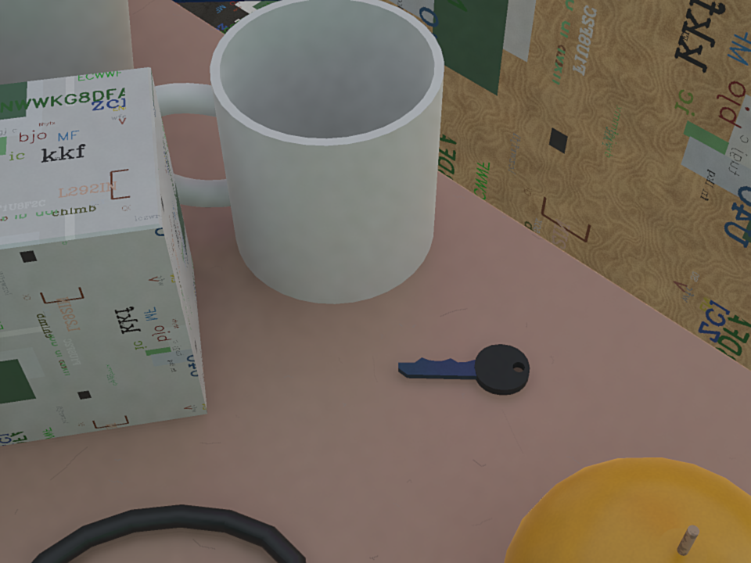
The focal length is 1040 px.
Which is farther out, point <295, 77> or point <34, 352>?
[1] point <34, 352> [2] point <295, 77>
[2] point <295, 77>
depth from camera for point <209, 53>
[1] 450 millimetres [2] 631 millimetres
[1] 450 millimetres
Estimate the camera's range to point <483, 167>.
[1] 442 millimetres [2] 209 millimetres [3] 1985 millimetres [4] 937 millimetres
[4] 937 millimetres
